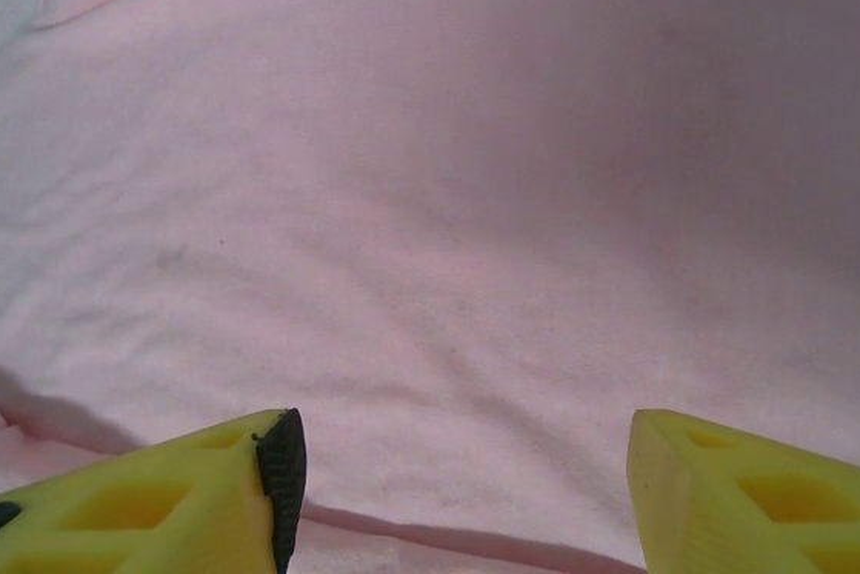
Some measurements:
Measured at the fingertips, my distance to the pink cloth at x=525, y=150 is 0.08 m.
